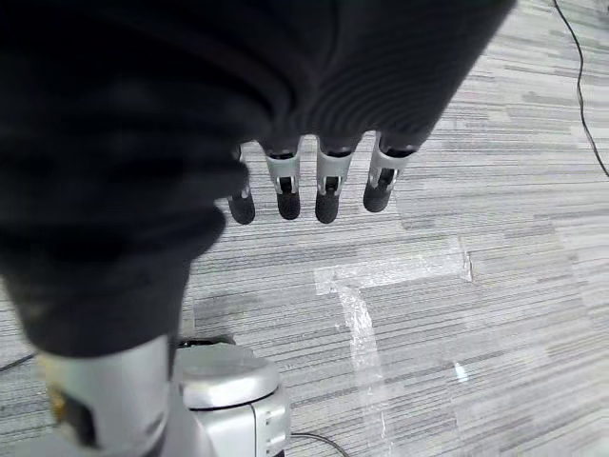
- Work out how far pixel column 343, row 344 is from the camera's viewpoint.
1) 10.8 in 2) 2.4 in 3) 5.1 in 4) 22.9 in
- 4
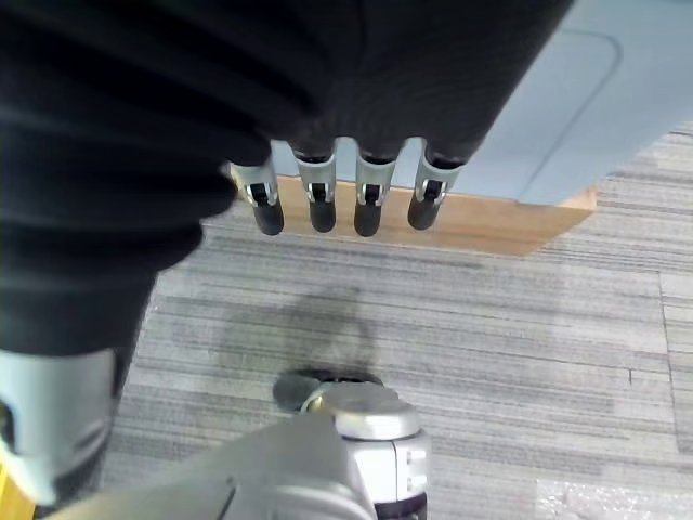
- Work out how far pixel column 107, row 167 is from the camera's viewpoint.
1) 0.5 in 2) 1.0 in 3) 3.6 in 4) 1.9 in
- 4
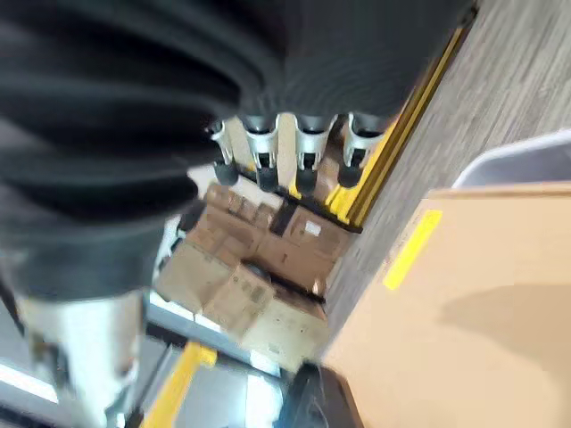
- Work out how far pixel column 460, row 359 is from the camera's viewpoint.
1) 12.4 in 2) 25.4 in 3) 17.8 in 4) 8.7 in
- 4
